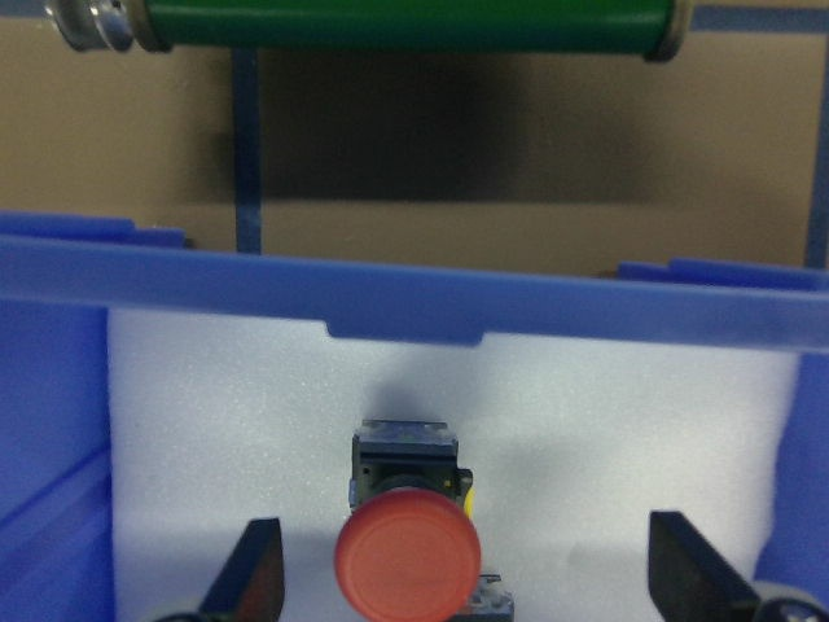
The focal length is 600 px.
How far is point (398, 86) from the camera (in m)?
0.236
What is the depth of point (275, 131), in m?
0.238
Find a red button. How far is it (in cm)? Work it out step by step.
Location: (407, 557)
Endpoints: (336, 555), (479, 555)
Apparent size = 479 - 336 = 143 px
Physical size ≈ 4.1 cm
Distance = focal length × physical size / apparent size = 600 × 4.1 / 143 = 17.2 cm
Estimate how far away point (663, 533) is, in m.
0.135
